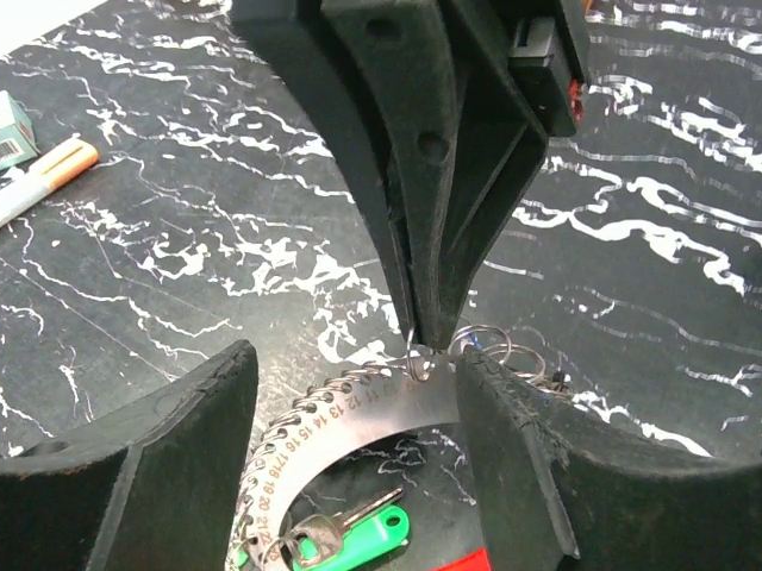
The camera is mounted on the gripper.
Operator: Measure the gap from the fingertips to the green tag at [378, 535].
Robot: 96 millimeters
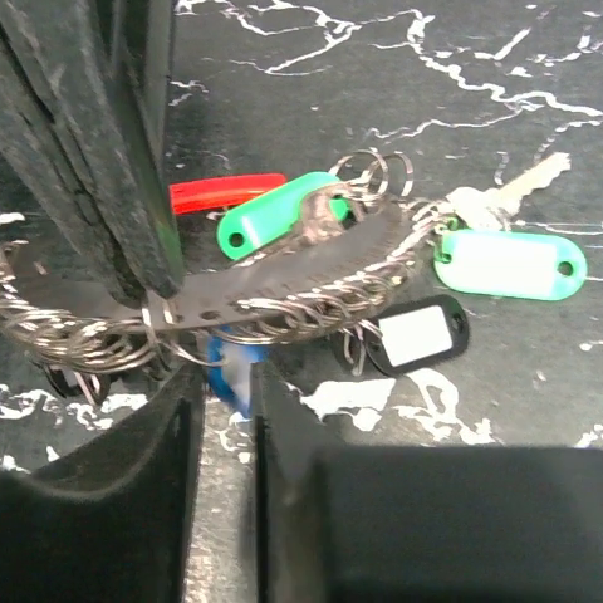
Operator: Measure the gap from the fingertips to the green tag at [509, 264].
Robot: 106 millimeters
